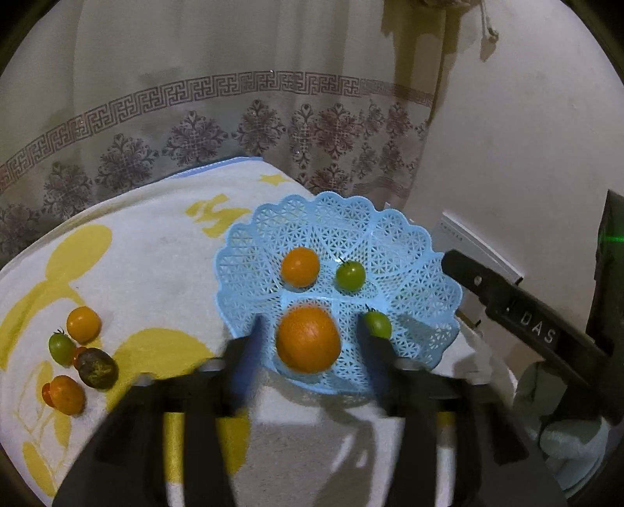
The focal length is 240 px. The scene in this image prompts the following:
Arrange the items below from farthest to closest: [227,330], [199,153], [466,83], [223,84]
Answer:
[466,83]
[199,153]
[223,84]
[227,330]

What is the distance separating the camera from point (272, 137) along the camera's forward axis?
1.732ft

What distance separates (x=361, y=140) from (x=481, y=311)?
84.0 centimetres

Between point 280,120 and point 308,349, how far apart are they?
53.9 centimetres

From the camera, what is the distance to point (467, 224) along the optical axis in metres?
0.768

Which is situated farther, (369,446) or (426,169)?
(426,169)

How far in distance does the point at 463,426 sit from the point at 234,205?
12.90 inches

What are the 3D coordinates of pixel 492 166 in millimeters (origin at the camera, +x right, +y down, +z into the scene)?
(626, -309, 596)

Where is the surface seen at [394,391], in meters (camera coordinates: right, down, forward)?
(0.027, 0.043, 0.065)

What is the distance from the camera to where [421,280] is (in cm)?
22.9

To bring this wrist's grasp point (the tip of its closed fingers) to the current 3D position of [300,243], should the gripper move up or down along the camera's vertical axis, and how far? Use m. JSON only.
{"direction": "up", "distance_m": 0.050}

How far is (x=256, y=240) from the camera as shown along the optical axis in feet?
0.764

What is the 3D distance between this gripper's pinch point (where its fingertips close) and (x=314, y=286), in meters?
0.110

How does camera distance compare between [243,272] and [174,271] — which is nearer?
[243,272]

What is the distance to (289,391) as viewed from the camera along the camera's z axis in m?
0.167

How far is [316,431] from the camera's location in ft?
0.476

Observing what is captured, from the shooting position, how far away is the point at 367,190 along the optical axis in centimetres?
90.8

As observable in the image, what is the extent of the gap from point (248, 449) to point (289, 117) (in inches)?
22.07

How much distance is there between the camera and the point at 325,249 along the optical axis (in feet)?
0.900

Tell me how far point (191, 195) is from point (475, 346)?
0.422 m

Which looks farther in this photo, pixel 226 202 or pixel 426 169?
pixel 426 169

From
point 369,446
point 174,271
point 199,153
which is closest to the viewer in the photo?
point 369,446

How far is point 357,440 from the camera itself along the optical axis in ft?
0.458

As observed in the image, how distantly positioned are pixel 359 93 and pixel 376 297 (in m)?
0.478

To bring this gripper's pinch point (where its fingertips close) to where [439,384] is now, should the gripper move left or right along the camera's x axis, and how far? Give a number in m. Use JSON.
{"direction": "right", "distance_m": 0.043}

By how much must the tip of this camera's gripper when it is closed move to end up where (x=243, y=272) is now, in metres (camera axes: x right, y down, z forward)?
(-0.058, -0.021, 0.077)

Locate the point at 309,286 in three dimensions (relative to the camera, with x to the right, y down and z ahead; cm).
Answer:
(0.0, 3.0, 23.9)
